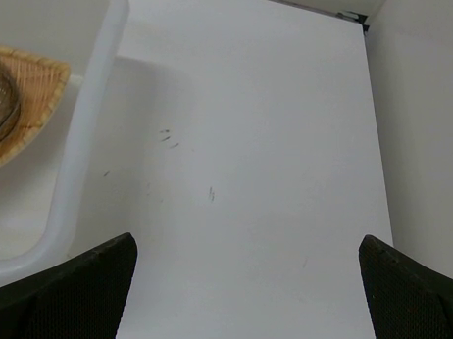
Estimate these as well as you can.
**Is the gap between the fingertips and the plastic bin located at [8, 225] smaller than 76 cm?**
Yes.

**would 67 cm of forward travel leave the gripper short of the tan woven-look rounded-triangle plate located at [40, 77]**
No.

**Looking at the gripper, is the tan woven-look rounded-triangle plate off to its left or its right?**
Left.

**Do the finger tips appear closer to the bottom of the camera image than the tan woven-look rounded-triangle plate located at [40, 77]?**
Yes.

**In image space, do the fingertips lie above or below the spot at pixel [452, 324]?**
Above.

